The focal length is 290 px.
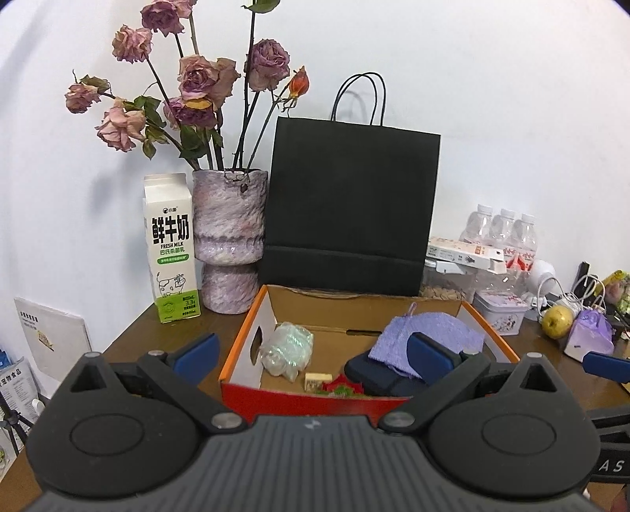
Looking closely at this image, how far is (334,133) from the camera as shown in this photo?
1.326 ft

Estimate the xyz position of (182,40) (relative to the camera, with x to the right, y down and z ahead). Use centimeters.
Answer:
(-27.2, -45.9, 43.3)

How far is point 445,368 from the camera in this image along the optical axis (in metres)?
0.10

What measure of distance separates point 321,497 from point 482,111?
25.53 inches

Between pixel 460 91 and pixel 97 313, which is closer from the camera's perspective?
pixel 460 91

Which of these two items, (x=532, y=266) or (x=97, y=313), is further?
(x=97, y=313)

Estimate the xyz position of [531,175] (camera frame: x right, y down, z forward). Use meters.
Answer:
(0.483, -0.193, 0.500)

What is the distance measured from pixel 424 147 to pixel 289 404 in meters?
0.38

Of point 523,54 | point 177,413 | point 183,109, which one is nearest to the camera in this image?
point 177,413

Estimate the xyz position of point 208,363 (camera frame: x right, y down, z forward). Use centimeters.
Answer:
(-4.8, 4.6, 12.3)

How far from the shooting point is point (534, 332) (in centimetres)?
46.8

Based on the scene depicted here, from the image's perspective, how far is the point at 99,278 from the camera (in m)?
0.60

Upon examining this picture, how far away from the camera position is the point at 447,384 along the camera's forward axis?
0.240 ft

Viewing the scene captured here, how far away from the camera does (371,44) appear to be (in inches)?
17.30

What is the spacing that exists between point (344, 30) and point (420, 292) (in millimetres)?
513

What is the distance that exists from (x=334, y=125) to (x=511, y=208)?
426 millimetres

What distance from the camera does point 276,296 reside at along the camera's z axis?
446 millimetres

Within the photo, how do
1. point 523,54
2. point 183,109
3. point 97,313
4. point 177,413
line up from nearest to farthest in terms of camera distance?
1. point 177,413
2. point 183,109
3. point 523,54
4. point 97,313

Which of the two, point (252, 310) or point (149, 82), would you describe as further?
point (149, 82)

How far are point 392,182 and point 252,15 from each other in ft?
0.99

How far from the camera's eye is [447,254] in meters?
0.45

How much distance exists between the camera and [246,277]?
18.90 inches

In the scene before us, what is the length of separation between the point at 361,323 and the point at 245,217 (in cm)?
24.4
